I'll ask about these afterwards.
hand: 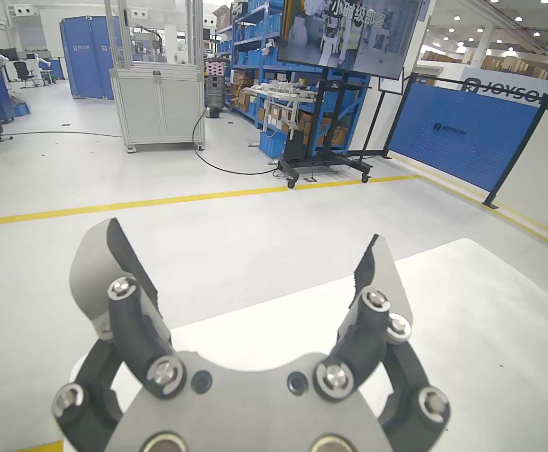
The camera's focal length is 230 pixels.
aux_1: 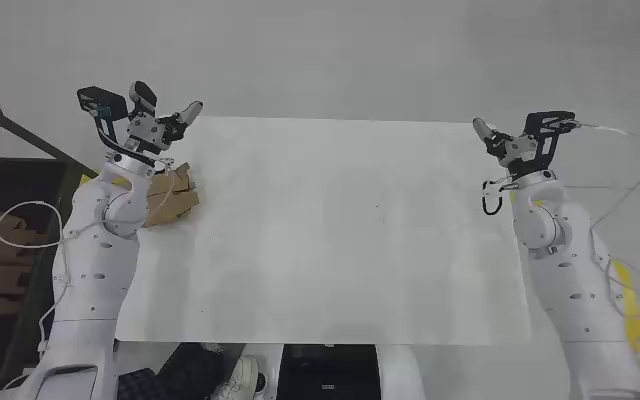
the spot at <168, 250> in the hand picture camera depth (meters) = 1.3
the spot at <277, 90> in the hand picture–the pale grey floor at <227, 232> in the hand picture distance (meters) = 1.7
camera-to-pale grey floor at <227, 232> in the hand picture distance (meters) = 1.5
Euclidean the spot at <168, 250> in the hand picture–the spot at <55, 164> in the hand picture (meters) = 1.8
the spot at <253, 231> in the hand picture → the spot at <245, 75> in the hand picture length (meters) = 4.6
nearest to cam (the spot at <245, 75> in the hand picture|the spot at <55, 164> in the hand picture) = spot at <55, 164> in the hand picture
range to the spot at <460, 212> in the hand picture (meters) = 2.4
